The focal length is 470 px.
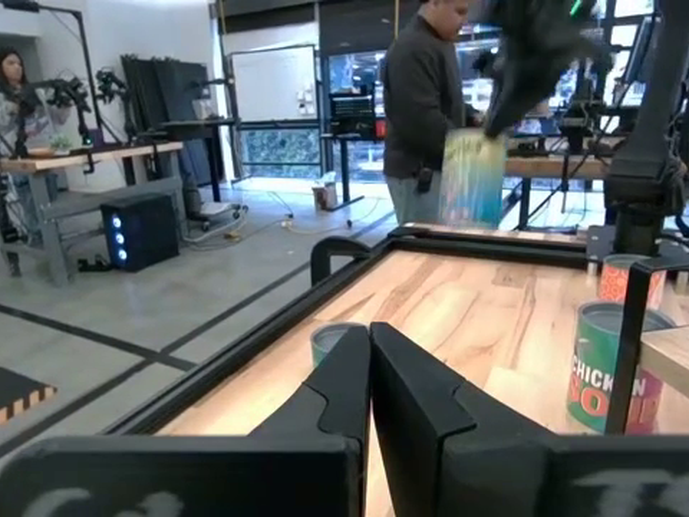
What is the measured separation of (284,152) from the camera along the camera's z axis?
5562 mm

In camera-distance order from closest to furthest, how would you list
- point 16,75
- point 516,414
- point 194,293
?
point 516,414, point 194,293, point 16,75

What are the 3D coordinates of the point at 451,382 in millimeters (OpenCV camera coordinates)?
(17, 20, 75)

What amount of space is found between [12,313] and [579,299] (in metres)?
3.196

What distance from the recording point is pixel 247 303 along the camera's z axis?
2786 millimetres

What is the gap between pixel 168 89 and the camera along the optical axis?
4280 mm

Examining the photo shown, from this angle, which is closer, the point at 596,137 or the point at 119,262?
the point at 596,137

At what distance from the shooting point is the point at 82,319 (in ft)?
8.707

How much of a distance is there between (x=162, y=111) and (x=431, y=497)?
184.41 inches

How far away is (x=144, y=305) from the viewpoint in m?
2.837

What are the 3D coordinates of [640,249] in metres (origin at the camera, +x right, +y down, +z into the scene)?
(0.413, -0.013, 0.665)

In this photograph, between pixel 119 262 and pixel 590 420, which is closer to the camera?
pixel 590 420

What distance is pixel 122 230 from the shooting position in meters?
3.276

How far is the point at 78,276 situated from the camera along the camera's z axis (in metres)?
3.369

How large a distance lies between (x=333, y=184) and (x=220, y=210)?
1.240m

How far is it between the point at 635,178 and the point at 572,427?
1.339ft

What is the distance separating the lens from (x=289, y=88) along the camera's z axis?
533.6cm

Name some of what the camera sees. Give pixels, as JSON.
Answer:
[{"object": "green tin marked chicken", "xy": [609, 379]}, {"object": "person", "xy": [427, 86]}]
